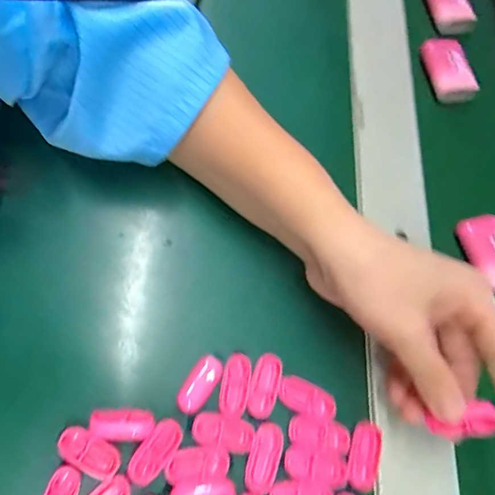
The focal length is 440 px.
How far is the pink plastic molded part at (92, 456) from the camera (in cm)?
22.8
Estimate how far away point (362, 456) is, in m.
0.243
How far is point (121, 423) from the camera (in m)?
0.229
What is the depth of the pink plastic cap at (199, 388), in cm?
24.7
